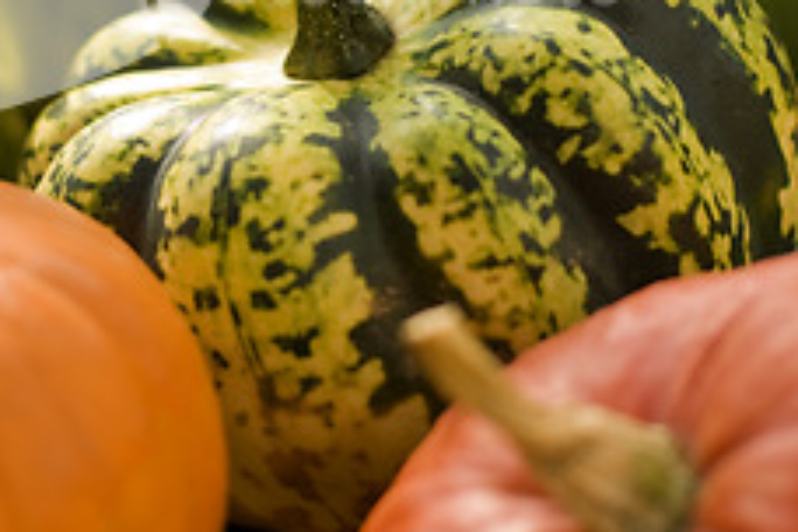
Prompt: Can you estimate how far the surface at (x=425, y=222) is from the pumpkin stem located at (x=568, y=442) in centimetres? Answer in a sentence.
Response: The estimated distance from the surface at (x=425, y=222) to the pumpkin stem located at (x=568, y=442) is 8.2 centimetres.

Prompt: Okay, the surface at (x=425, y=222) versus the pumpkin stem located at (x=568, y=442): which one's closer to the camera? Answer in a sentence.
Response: Of the surface at (x=425, y=222) and the pumpkin stem located at (x=568, y=442), the lower depth value goes to the pumpkin stem located at (x=568, y=442).

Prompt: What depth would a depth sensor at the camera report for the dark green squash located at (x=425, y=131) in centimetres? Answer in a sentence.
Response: The image puts the dark green squash located at (x=425, y=131) at a depth of 57.2 centimetres.

